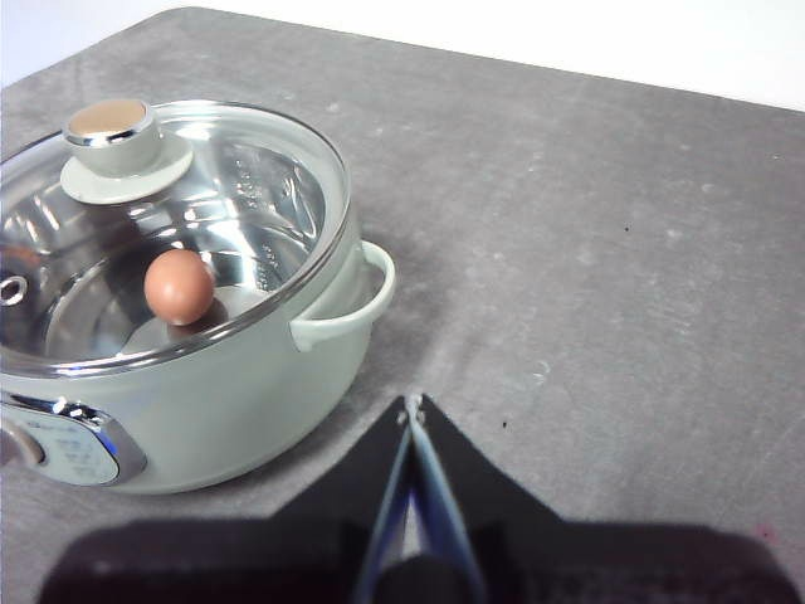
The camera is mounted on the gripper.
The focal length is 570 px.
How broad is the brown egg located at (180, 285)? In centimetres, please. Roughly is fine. About 4 centimetres
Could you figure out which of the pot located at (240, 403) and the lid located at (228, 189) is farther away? The lid
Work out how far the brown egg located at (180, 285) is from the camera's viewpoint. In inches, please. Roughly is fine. About 14 inches
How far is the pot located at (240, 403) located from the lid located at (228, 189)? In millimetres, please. About 182 millimetres
